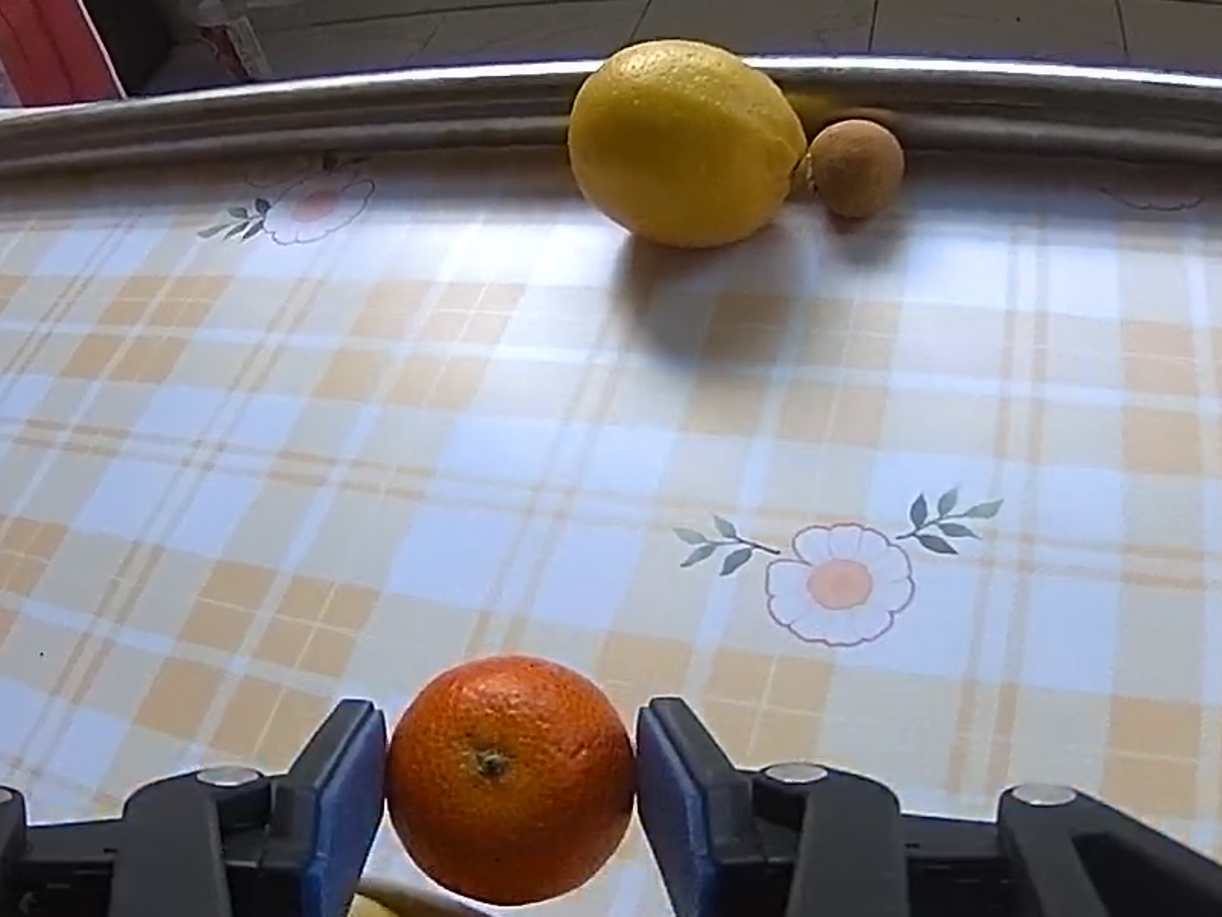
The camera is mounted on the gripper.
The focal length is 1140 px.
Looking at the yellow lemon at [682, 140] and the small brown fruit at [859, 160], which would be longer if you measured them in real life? The yellow lemon.
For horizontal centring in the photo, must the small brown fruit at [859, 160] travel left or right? Left.
